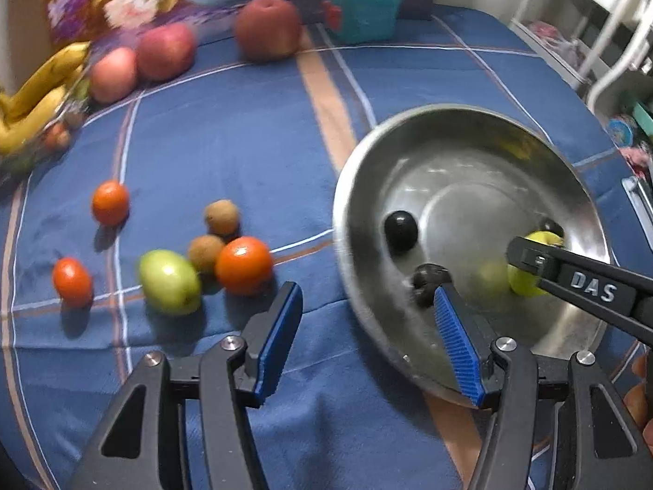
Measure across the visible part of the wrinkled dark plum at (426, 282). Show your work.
Actual size: about 2.7 cm
Edges: (413, 298), (442, 266)
Apparent size = sqrt((442 - 413)^2 + (298 - 266)^2) = 43 px
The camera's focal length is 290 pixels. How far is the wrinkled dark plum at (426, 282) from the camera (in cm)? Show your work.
Depth = focal length * actual size / apparent size = 290 * 2.7 / 43 = 18.2 cm
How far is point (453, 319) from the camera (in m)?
0.091
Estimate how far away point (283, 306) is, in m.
0.096
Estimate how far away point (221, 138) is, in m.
0.220
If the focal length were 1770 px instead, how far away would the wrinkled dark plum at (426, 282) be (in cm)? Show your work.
Depth = focal length * actual size / apparent size = 1770 * 2.7 / 43 = 111.1 cm
